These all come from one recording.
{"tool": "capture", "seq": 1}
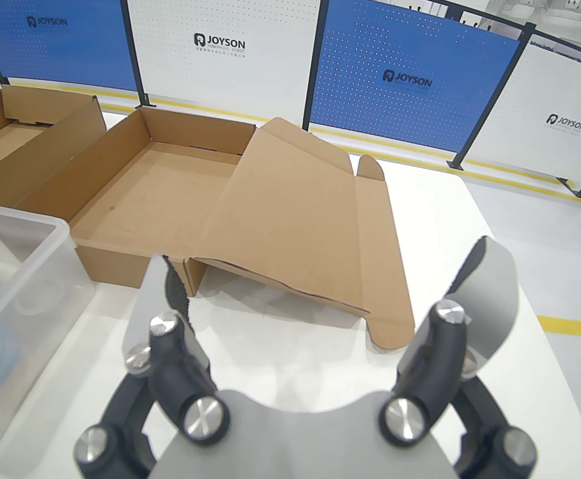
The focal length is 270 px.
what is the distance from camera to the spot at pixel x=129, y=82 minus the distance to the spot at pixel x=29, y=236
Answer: The front-to-back separation from the spot at pixel x=29, y=236 back to the spot at pixel x=129, y=82 is 208.0 centimetres.
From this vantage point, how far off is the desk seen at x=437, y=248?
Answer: Measured from the camera, the desk seen at x=437, y=248 is 40.5 centimetres away.
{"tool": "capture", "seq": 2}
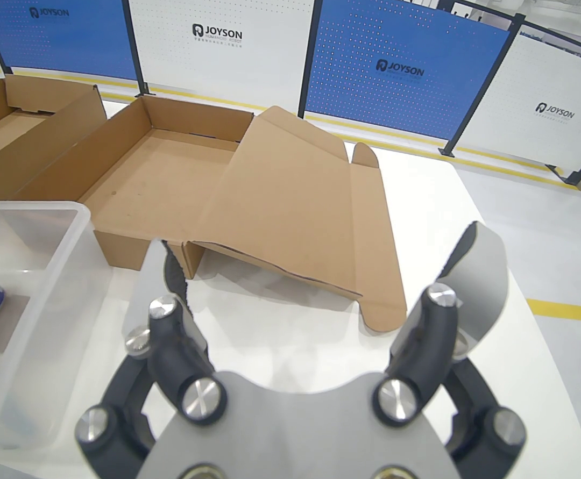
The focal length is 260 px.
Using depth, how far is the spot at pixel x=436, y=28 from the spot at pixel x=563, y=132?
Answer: A straight line from the spot at pixel x=436, y=28 to the spot at pixel x=563, y=132 would be 156.7 centimetres long.
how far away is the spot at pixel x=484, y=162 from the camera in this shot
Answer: Relative to the camera, the spot at pixel x=484, y=162 sits at a depth of 227.4 centimetres.
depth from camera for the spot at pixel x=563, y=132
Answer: The distance between the lens and the spot at pixel x=563, y=132 is 201.2 centimetres.
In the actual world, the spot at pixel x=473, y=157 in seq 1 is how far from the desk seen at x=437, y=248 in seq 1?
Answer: Measured in 3D, the distance from the spot at pixel x=473, y=157 in seq 1 to the desk seen at x=437, y=248 in seq 1 is 254.2 centimetres.
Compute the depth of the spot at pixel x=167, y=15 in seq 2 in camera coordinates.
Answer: The camera is separated from the spot at pixel x=167, y=15 in seq 2 by 187.2 centimetres.
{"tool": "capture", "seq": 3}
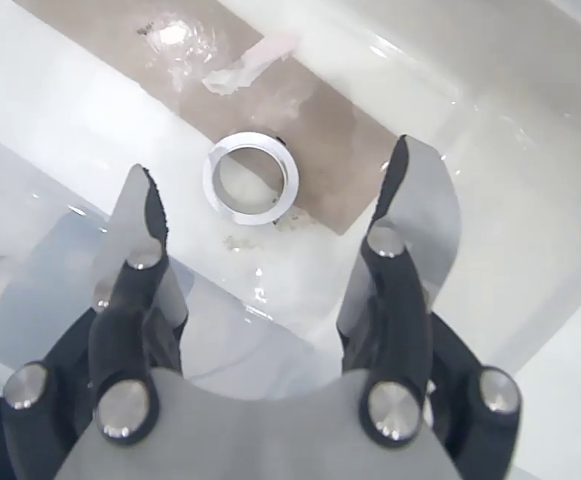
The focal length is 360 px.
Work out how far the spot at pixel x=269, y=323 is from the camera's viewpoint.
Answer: The z-distance from the camera to the spot at pixel x=269, y=323 is 22.8 centimetres.
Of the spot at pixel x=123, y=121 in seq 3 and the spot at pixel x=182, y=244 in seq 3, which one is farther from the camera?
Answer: Given the spot at pixel x=182, y=244 in seq 3 and the spot at pixel x=123, y=121 in seq 3, the farther one from the lens is the spot at pixel x=182, y=244 in seq 3.
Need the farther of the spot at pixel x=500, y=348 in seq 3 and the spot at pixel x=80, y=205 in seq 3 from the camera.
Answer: Measured from the camera, the farther of the spot at pixel x=500, y=348 in seq 3 and the spot at pixel x=80, y=205 in seq 3 is the spot at pixel x=500, y=348 in seq 3.
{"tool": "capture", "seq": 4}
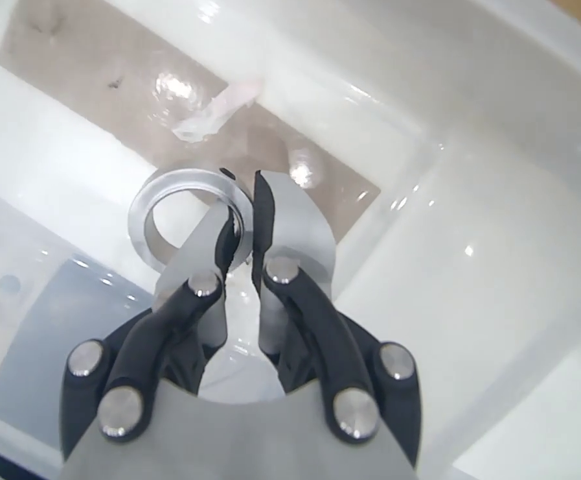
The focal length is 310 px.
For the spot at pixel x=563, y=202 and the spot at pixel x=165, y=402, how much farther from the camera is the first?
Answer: The spot at pixel x=563, y=202 sits deeper in the scene than the spot at pixel x=165, y=402, by 11.7 centimetres.
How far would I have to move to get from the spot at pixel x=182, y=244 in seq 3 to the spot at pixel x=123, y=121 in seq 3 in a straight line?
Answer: The vector from the spot at pixel x=182, y=244 in seq 3 to the spot at pixel x=123, y=121 in seq 3 has a length of 7.6 centimetres.
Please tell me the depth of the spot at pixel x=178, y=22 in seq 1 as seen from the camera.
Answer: The distance between the lens and the spot at pixel x=178, y=22 in seq 1 is 196.5 centimetres.
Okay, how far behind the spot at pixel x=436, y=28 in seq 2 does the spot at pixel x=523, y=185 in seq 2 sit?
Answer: The range offset of the spot at pixel x=523, y=185 in seq 2 beyond the spot at pixel x=436, y=28 in seq 2 is 40.9 centimetres.
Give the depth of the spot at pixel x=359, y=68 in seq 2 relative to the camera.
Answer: The spot at pixel x=359, y=68 in seq 2 appears at a camera distance of 198.3 centimetres.
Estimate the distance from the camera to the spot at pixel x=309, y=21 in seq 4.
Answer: The camera sees the spot at pixel x=309, y=21 in seq 4 at a depth of 13.7 centimetres.
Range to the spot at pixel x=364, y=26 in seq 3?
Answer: The camera depth at the spot at pixel x=364, y=26 in seq 3 is 15.6 centimetres.
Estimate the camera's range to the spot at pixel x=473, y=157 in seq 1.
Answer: From where the picture was taken, the spot at pixel x=473, y=157 in seq 1 is about 231.7 centimetres away.
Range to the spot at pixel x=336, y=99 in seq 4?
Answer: In camera coordinates, the spot at pixel x=336, y=99 in seq 4 has a depth of 15.1 centimetres.
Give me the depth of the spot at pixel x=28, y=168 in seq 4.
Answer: The camera depth at the spot at pixel x=28, y=168 in seq 4 is 15.4 centimetres.
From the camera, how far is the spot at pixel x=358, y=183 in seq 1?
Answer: The spot at pixel x=358, y=183 in seq 1 lies at roughly 49.5 centimetres from the camera.
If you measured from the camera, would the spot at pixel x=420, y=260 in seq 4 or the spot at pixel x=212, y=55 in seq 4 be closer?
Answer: Looking at the spot at pixel x=420, y=260 in seq 4 and the spot at pixel x=212, y=55 in seq 4, the camera sits closer to the spot at pixel x=212, y=55 in seq 4.
